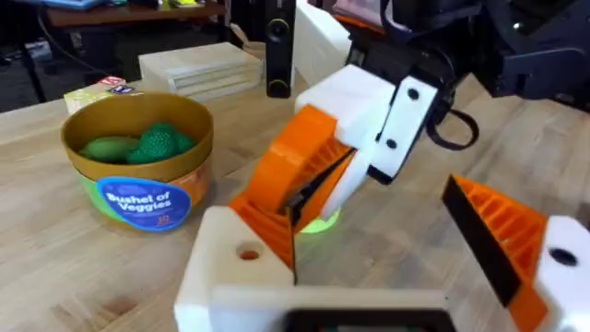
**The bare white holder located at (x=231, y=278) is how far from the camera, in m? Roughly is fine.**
Roughly 0.10 metres from the viewpoint.

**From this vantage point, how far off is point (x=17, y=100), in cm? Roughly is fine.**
206 centimetres, roughly.

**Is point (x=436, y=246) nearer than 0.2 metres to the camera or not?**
No

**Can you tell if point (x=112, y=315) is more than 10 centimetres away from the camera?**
Yes

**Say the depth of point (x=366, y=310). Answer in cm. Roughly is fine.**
8 centimetres.

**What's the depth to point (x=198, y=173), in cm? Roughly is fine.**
33 centimetres from the camera.

